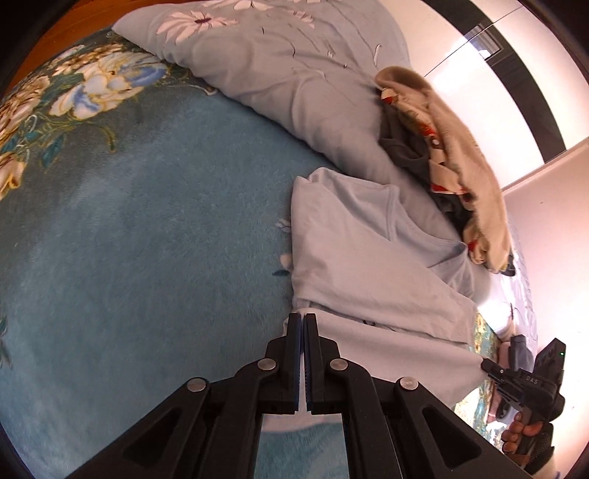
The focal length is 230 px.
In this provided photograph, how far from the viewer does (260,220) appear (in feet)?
0.693

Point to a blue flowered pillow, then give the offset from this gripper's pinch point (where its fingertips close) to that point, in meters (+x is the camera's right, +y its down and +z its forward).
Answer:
[276, 66], offset (-0.028, -0.281, 0.083)

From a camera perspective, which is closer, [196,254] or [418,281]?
[196,254]

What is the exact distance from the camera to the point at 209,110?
0.222 meters

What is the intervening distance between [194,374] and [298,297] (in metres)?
0.108

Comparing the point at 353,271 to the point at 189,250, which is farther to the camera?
the point at 353,271

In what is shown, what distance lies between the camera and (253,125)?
245mm

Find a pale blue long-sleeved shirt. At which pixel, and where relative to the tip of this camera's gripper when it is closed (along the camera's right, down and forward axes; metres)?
(368, 258), offset (0.079, -0.034, 0.114)

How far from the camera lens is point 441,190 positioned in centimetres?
23.7

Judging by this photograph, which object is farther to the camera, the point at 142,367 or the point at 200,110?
the point at 200,110

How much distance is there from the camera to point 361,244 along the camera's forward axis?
24.7 centimetres

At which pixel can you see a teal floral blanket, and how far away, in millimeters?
(147, 240), 157 millimeters

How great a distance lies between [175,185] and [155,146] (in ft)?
0.193

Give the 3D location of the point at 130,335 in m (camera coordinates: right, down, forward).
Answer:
(-0.127, 0.058, 0.129)

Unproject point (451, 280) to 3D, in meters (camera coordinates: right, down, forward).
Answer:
(0.254, 0.037, 0.311)

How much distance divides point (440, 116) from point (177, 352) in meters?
0.439

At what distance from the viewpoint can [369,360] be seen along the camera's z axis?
0.174 m

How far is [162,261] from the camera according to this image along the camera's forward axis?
0.159 meters

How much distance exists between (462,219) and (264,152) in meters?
0.336

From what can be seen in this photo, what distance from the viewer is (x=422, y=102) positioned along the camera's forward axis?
0.994ft
